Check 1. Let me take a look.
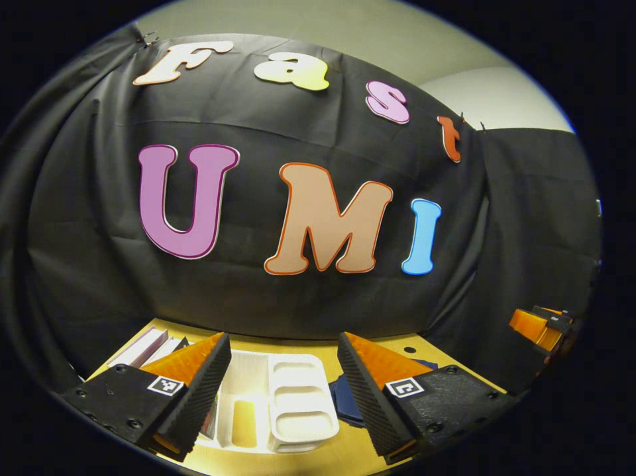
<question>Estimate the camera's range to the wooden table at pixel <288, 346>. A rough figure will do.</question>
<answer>Around 621 mm.</answer>
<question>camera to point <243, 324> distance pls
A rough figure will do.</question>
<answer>Around 585 mm.</answer>
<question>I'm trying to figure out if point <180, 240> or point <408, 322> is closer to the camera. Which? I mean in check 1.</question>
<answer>Point <180, 240>.</answer>
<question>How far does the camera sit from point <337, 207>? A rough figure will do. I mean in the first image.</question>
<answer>Around 522 mm.</answer>
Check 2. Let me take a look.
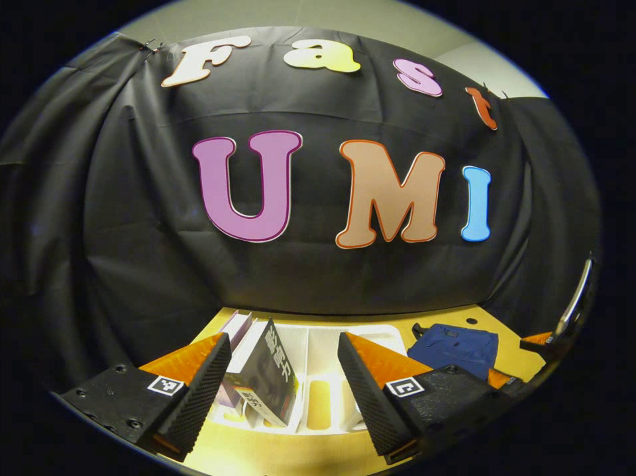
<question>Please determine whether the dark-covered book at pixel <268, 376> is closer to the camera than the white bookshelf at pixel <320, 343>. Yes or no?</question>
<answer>Yes.</answer>
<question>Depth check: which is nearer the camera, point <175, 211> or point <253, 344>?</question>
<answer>Point <253, 344>.</answer>
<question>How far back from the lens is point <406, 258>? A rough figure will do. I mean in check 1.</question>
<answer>Around 646 mm.</answer>
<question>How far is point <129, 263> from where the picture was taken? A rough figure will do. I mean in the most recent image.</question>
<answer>Around 457 mm.</answer>
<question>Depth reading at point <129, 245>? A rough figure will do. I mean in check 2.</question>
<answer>Around 461 mm.</answer>
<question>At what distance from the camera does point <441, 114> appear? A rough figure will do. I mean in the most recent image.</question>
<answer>Around 452 mm.</answer>
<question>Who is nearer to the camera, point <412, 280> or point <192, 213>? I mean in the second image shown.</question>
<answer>Point <192, 213>.</answer>
